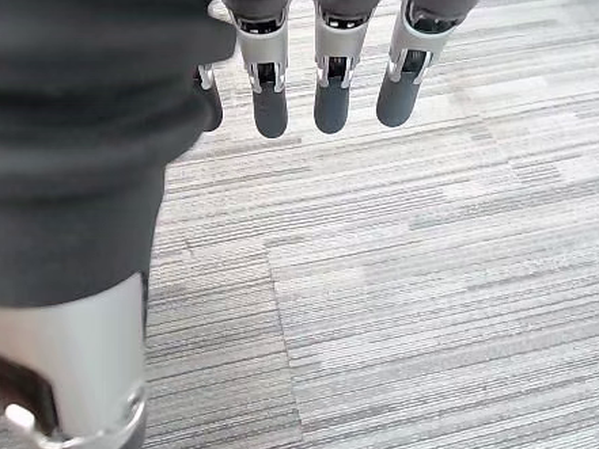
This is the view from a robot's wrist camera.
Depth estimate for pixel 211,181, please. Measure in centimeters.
69 centimeters
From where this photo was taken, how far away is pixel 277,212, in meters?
0.67 meters
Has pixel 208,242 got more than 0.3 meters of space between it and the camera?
Yes
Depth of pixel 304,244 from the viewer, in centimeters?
65 centimeters
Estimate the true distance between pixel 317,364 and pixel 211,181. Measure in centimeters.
33 centimeters
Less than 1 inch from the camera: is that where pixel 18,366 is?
No
